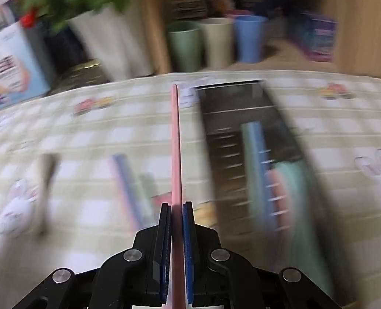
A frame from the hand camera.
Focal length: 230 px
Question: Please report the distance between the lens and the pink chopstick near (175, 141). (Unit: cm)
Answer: Looks like 16.8 cm.

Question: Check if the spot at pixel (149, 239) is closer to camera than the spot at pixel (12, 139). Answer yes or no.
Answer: Yes.

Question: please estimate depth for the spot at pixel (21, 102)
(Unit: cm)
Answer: I'd say 54.3 cm.

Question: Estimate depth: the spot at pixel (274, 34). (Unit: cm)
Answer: Maybe 60.2 cm.

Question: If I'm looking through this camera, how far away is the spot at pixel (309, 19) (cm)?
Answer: It's about 42.8 cm away.

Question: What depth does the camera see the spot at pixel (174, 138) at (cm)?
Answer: I'd say 17.1 cm.

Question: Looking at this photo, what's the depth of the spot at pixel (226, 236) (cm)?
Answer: Estimated at 18.7 cm.

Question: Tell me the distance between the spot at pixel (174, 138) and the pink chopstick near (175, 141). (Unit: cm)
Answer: 0.4 cm

